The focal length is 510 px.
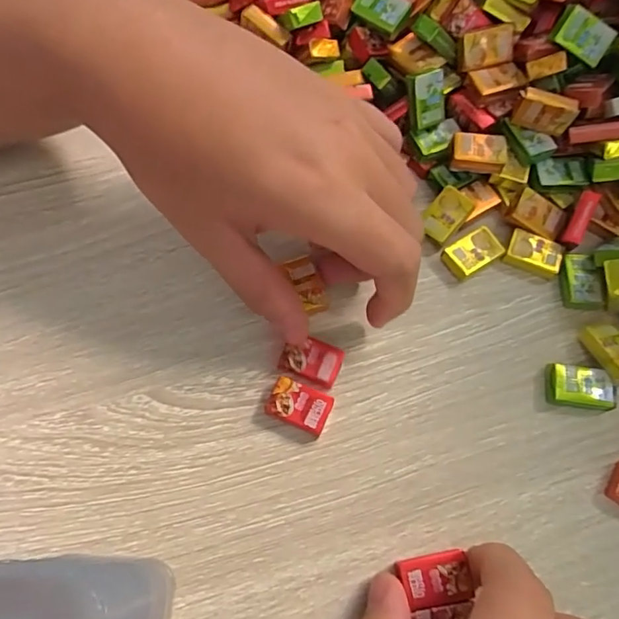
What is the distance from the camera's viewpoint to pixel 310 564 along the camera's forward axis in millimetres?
196

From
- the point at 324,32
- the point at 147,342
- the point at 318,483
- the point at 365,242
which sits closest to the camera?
the point at 365,242

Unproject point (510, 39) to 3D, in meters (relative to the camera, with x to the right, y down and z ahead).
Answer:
(0.099, -0.133, 0.252)

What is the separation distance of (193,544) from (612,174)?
9.66 inches

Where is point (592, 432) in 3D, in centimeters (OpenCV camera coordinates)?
(12.1, 5.3, 21.9)

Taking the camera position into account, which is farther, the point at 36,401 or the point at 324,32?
the point at 324,32

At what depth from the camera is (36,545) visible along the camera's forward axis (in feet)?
0.631

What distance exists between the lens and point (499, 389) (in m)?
0.226

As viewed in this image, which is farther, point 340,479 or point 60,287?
point 60,287

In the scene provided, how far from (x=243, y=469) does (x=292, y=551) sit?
37 millimetres

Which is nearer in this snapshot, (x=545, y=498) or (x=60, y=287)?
(x=545, y=498)

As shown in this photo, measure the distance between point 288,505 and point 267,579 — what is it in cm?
2.7

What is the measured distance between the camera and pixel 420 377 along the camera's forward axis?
8.93 inches

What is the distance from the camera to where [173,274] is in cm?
24.2

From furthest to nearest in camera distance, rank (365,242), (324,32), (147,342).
(324,32), (147,342), (365,242)

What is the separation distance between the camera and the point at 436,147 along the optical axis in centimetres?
25.8

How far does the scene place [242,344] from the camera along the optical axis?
0.757 ft

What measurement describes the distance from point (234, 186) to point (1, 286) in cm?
13.8

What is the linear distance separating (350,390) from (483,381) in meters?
0.060

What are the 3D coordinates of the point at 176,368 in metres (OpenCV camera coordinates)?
(-0.059, 0.026, 0.225)

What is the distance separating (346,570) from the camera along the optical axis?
0.196m

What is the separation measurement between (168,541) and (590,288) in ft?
0.702

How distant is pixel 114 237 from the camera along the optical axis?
0.819 feet
